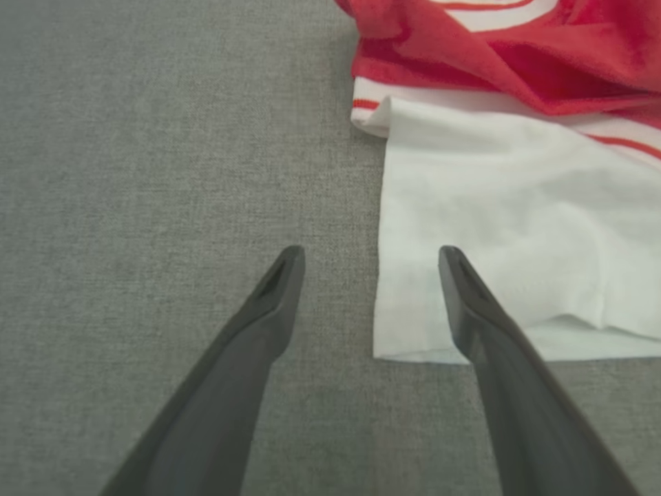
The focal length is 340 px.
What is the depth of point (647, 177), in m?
0.11
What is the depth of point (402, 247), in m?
0.12
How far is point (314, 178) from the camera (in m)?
0.13
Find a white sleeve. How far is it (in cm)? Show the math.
Position in the image: (555, 227)
Edge pixels: (555, 360), (565, 127)
Size in the image = sqrt((565 - 555)^2 + (360 - 127)^2) = 233 px
Physical size: about 8.0 cm
Depth = focal length * physical size / size in the image = 340 * 8.0 / 233 = 11.7 cm
